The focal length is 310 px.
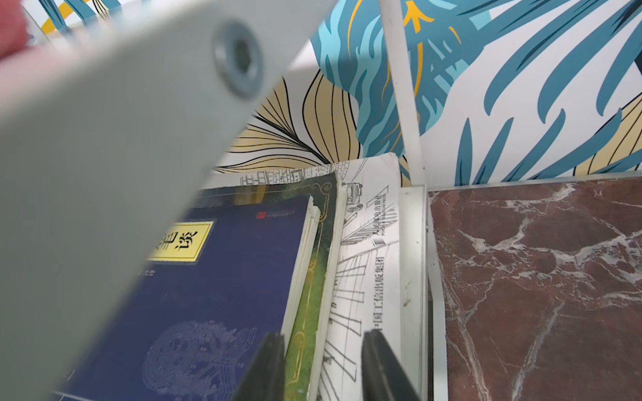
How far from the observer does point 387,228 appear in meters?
0.208

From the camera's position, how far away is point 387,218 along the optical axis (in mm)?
215

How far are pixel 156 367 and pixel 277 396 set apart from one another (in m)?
0.121

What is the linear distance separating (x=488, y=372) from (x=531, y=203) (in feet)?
0.721

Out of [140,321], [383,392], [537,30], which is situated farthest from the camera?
[537,30]

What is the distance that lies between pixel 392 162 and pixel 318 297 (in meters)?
0.125

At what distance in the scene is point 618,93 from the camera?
36.6 cm

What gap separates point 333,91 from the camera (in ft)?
1.423

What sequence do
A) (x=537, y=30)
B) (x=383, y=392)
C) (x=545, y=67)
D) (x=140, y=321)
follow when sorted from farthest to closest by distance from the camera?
(x=545, y=67) > (x=537, y=30) > (x=140, y=321) > (x=383, y=392)

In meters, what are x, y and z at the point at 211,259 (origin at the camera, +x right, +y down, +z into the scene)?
(-0.073, 0.035, 0.210)

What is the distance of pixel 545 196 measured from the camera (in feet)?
1.363

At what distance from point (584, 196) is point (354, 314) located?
39.6cm

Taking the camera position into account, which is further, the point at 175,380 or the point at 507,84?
the point at 507,84

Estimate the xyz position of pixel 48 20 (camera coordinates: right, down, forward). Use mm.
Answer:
(-413, -255, 445)

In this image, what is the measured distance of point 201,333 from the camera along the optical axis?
176mm

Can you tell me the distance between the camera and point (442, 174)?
19.31 inches

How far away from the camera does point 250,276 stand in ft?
0.621

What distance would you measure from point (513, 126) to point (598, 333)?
0.241 meters

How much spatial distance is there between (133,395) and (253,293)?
71 millimetres

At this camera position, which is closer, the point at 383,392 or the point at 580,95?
the point at 383,392

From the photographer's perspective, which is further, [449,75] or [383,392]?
[449,75]

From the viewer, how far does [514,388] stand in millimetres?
294

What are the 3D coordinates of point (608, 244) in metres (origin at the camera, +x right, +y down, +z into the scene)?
(0.323, 0.045, 0.351)
